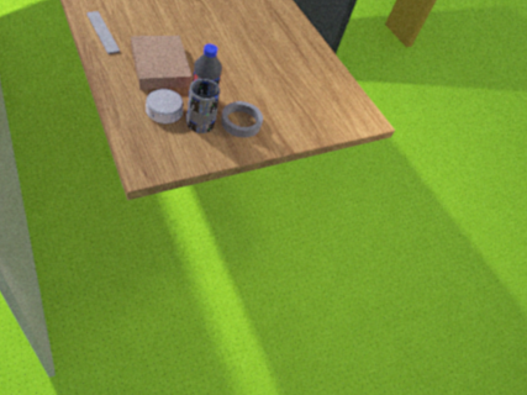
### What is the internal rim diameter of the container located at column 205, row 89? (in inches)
2.4 inches.

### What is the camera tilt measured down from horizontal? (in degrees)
53°.

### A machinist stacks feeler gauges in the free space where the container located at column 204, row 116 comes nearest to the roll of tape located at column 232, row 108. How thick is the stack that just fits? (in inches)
0.7 inches.

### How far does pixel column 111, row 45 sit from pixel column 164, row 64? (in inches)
6.7 inches.

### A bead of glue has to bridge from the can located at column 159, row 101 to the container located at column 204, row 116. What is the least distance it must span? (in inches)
0.6 inches.

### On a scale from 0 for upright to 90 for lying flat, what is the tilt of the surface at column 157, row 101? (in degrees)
89°.

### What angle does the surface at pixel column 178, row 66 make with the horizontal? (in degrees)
0°.

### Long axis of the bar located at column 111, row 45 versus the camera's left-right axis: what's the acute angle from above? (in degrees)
60°.

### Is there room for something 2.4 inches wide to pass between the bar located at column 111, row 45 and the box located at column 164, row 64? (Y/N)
N.

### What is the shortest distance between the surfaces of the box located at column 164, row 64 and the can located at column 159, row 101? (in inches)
1.4 inches.

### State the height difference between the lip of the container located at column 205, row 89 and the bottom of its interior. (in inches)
3.9 inches.

